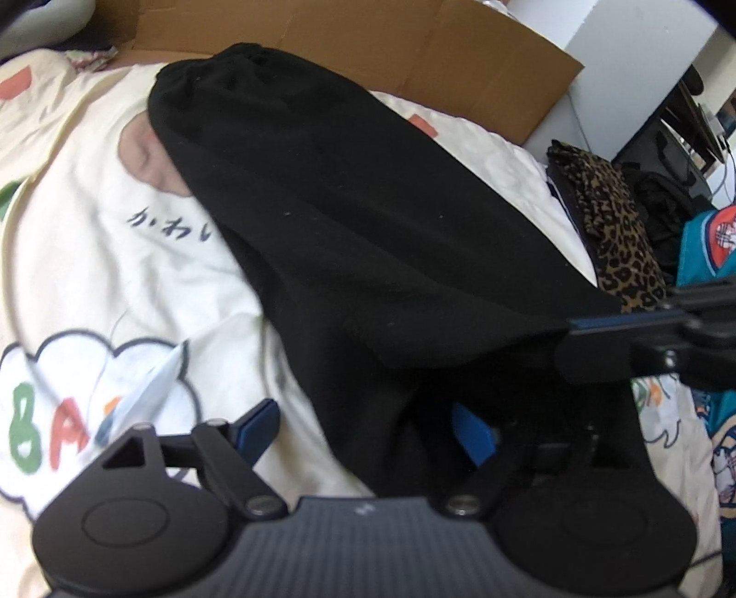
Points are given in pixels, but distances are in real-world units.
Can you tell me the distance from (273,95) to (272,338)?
25.3 centimetres

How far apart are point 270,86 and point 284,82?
1.8cm

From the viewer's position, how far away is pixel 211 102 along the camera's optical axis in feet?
0.780

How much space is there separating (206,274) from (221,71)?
246mm

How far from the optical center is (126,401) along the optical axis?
0.131 metres

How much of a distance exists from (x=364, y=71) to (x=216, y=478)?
21.26 inches

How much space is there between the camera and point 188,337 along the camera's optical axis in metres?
0.165

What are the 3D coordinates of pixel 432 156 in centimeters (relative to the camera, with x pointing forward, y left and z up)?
(30.6, -6.7, 16.3)

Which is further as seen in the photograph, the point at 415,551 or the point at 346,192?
the point at 346,192

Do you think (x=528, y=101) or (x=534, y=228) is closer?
(x=534, y=228)

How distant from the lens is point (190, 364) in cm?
15.6

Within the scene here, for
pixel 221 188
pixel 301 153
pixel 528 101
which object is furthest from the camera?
pixel 528 101

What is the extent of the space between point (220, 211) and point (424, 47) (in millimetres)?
408

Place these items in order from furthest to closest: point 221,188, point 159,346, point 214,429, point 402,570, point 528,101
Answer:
point 528,101, point 221,188, point 159,346, point 214,429, point 402,570

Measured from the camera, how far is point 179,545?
0.138ft

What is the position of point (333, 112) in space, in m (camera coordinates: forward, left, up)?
(0.292, 0.033, 0.207)

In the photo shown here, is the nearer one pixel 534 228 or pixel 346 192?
pixel 346 192

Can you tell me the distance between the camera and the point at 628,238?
329 millimetres

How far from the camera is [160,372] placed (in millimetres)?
145

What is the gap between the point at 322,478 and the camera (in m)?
0.151

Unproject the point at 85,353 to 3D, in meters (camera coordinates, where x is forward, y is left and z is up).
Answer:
(0.136, 0.156, -0.020)

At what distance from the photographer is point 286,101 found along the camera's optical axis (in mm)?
274

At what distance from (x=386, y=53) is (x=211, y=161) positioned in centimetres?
36.1
